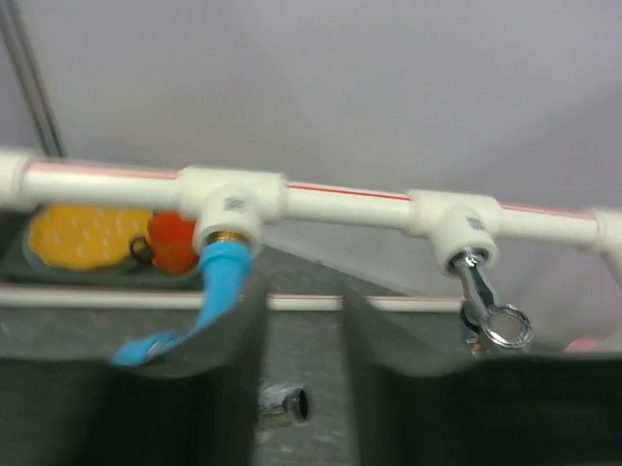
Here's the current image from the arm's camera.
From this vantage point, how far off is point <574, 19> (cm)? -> about 41.9 centimeters
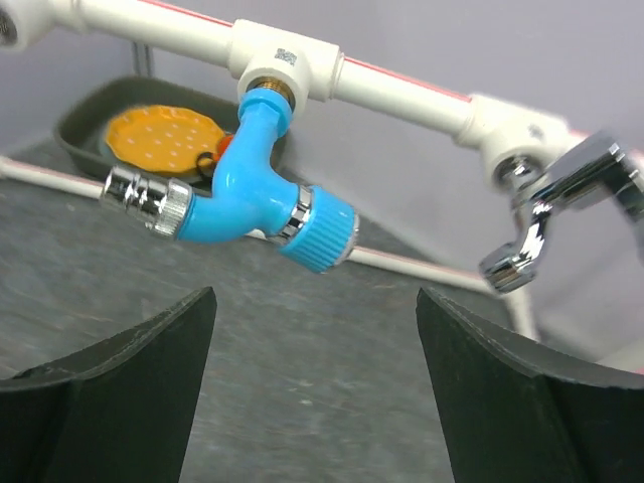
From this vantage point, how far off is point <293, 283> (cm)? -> about 59.9 centimeters
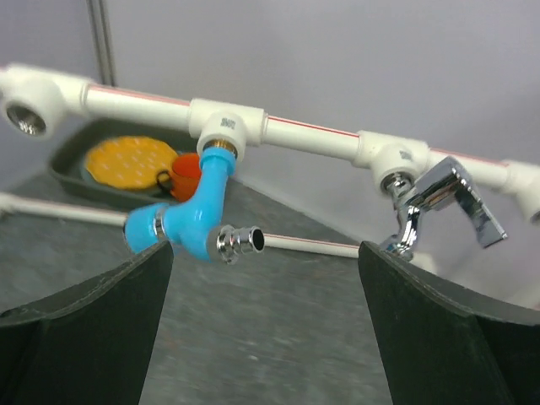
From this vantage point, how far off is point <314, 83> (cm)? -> about 62.9 centimeters
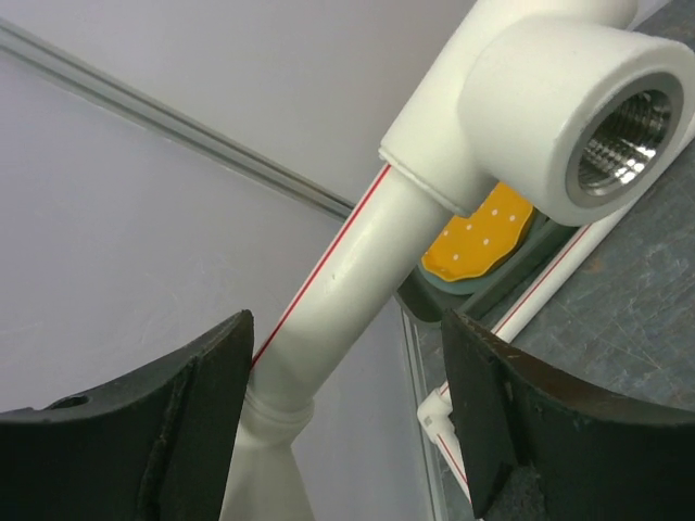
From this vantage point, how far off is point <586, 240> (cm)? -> about 45.2 centimeters
